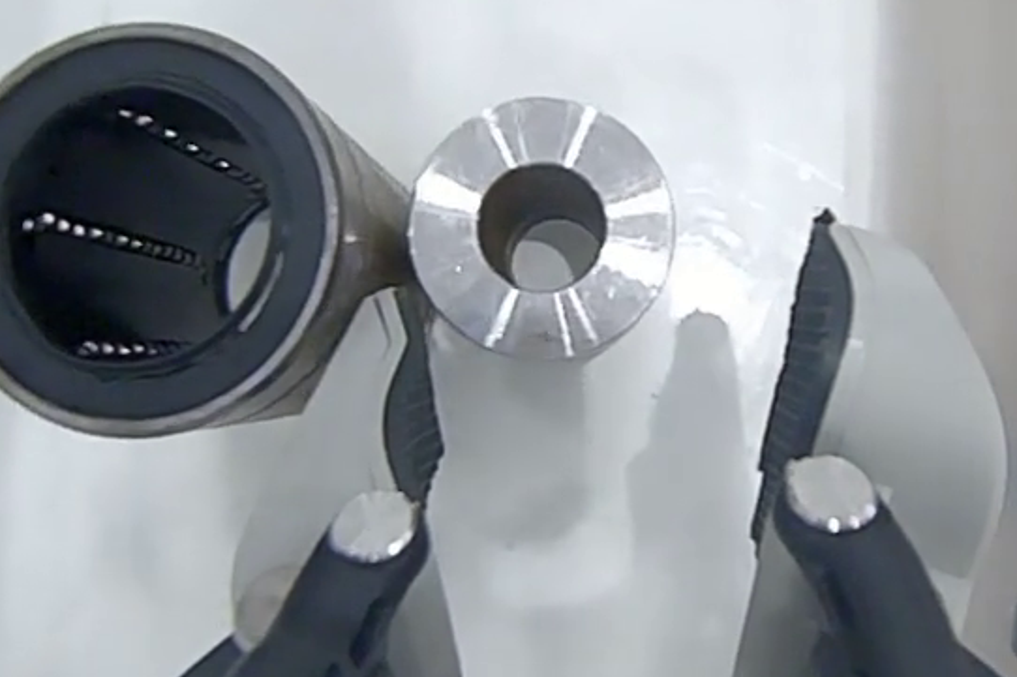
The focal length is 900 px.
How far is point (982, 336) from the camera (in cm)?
14.8
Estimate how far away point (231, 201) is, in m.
0.162
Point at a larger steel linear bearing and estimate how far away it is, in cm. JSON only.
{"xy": [147, 229], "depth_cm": 14.3}
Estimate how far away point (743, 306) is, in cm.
18.0
